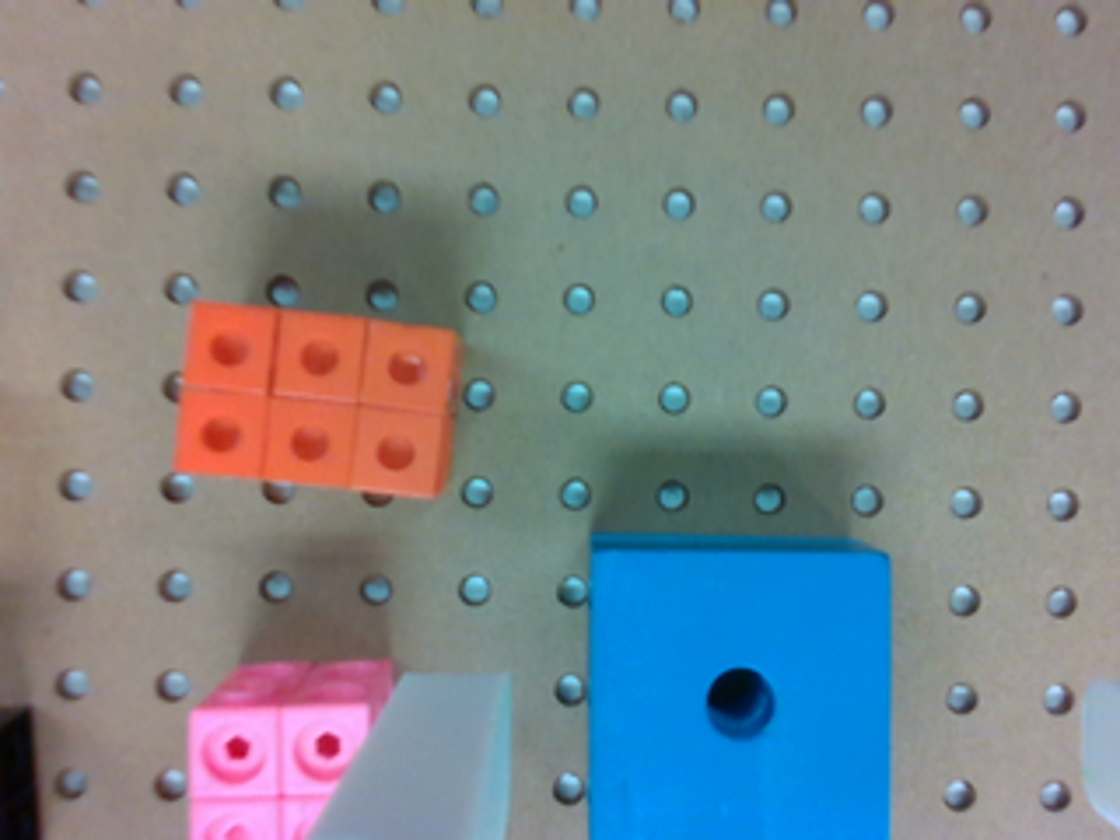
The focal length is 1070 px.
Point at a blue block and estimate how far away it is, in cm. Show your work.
Position in the image: (740, 649)
Opposite edges: (593, 687), (890, 687)
Apparent size = 890 - 593 = 297 px
Actual size ≈ 6.9 cm
Distance = focal length * actual size / apparent size = 1070 * 6.9 / 297 = 24.9 cm
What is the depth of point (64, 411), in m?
0.28
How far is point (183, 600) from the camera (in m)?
0.28
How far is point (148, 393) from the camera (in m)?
0.28
